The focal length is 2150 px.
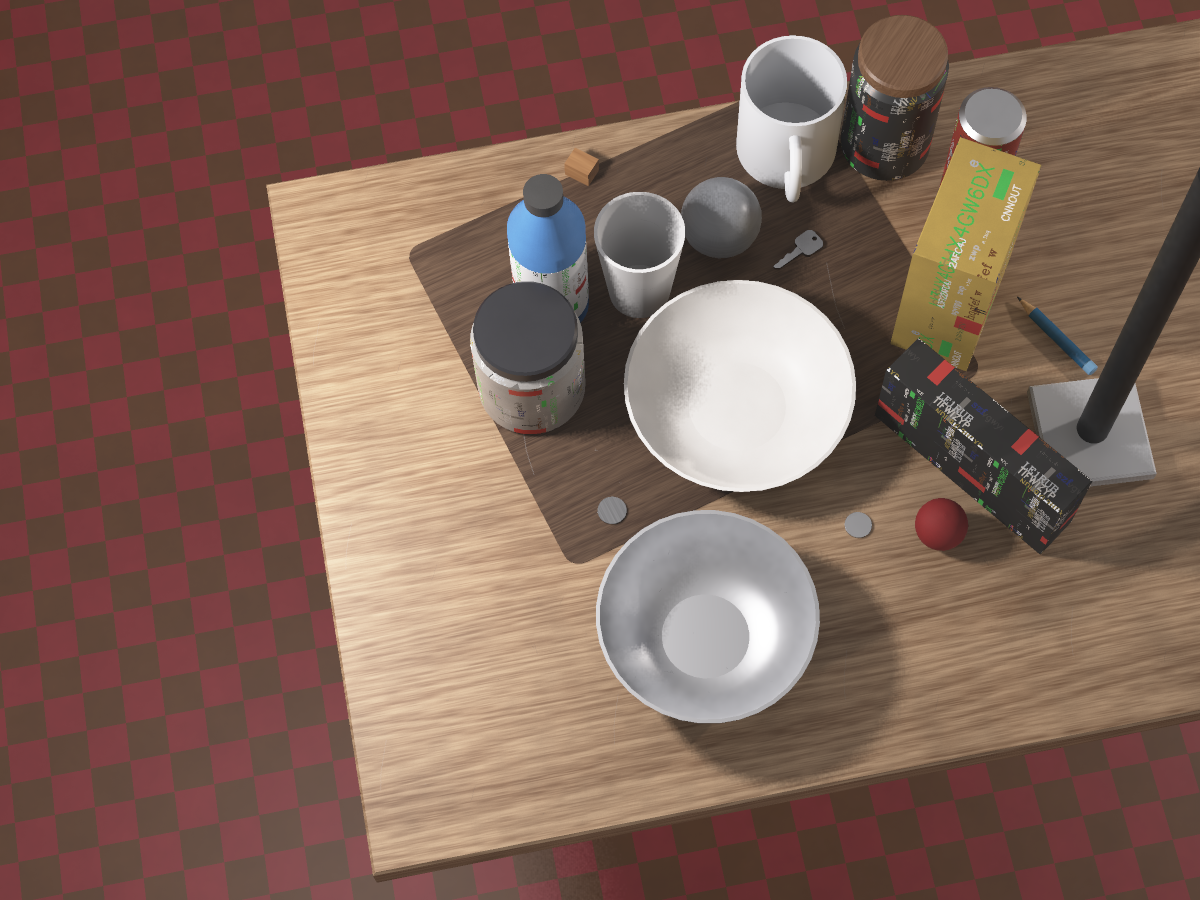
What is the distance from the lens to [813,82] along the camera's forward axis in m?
1.806

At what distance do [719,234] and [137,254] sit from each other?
1.133 meters

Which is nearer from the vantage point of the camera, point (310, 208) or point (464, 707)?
point (464, 707)

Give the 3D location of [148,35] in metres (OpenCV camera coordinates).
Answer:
(-0.583, -0.535, 2.777)

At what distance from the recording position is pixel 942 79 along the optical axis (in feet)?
5.608

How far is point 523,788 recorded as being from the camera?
5.338 feet

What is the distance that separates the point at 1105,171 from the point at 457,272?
1.820 feet

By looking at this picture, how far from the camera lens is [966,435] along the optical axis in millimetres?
1633

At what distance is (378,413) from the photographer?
1747 mm

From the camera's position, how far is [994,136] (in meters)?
1.682

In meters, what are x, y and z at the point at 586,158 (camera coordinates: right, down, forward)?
(-0.011, -0.246, 1.813)

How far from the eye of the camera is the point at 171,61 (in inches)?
108.73

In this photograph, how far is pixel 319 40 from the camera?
2.770 m

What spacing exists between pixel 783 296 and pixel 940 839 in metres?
0.868

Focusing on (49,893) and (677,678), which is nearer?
(677,678)

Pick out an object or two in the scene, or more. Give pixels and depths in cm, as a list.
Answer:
- jar (894,97): 170.2 cm
- bowl (707,616): 167.2 cm

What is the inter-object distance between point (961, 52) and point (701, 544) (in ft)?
4.201

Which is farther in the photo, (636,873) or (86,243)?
(86,243)
